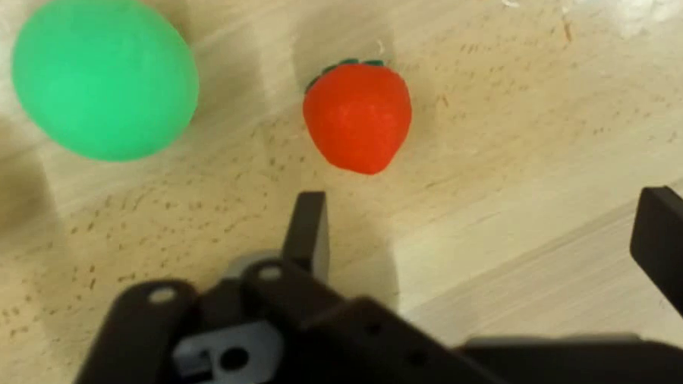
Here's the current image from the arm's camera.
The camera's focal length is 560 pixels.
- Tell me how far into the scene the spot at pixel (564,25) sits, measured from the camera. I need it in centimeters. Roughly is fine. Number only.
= 26
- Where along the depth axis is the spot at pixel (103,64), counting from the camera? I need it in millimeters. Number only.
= 195
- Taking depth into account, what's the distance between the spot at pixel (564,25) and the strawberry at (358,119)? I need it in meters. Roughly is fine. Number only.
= 0.12
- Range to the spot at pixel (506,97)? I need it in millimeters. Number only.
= 269
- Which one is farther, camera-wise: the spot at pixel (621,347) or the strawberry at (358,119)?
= strawberry at (358,119)
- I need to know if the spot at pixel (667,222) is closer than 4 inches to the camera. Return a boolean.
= false
